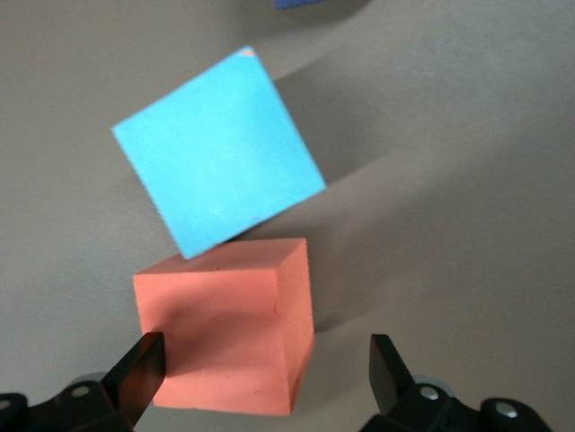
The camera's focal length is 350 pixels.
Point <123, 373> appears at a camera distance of 11.6 centimetres.
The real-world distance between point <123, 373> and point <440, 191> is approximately 16.5 centimetres.
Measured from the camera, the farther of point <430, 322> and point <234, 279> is point <430, 322>.
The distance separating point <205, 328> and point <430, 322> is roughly 12.5 centimetres.
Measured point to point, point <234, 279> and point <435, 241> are 11.3 centimetres apart.
